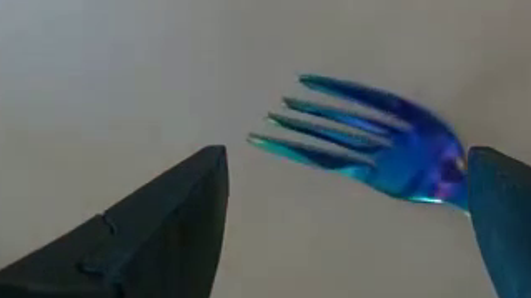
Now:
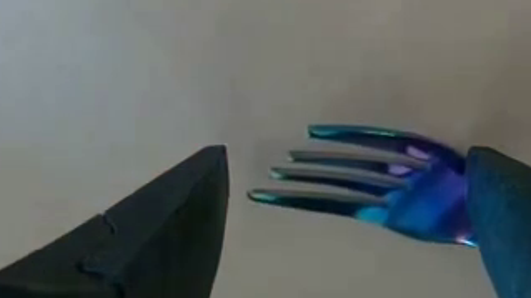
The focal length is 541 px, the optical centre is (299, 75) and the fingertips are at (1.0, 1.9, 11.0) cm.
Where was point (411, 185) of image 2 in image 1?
[395, 146]
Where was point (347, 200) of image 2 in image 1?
[334, 155]
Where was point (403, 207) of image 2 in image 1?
[387, 166]
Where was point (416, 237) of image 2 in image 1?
[399, 190]
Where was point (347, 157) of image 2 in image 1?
[334, 110]
